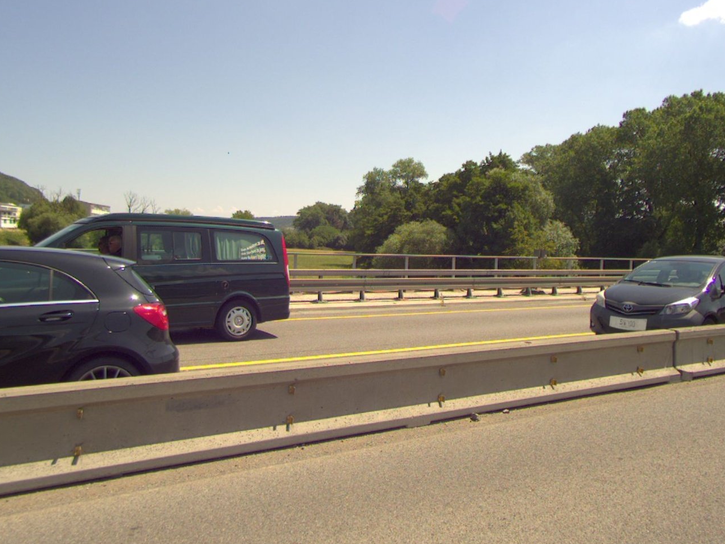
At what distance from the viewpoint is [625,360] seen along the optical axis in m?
6.75

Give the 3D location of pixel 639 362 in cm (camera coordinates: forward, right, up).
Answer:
(689, 324, -101)

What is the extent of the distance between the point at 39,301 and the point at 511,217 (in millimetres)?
68890

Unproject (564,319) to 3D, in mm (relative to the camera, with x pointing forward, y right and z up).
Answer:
(12392, 4285, -962)

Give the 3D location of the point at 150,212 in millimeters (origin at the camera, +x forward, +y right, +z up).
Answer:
(8115, -3209, 863)

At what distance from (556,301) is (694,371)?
29.9 ft

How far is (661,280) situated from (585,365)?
451cm

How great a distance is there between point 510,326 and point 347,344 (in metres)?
3.95

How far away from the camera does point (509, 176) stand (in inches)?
3021

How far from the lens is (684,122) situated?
8048 centimetres

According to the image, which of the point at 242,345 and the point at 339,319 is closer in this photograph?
the point at 242,345

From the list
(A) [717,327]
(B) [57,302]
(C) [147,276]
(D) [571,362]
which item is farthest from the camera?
(A) [717,327]

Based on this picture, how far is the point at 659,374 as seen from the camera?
7027mm

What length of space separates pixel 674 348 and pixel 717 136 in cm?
9008

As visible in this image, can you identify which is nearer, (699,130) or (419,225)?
(419,225)

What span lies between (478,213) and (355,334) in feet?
218

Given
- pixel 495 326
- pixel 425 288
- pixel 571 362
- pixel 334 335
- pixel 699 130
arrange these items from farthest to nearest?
pixel 699 130 > pixel 425 288 > pixel 495 326 > pixel 334 335 > pixel 571 362

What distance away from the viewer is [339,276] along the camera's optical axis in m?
14.6

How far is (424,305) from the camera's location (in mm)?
14407

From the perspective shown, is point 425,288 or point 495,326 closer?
point 495,326

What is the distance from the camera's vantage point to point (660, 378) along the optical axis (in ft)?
22.9

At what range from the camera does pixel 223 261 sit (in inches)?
340

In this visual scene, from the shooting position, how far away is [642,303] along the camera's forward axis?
9522 millimetres
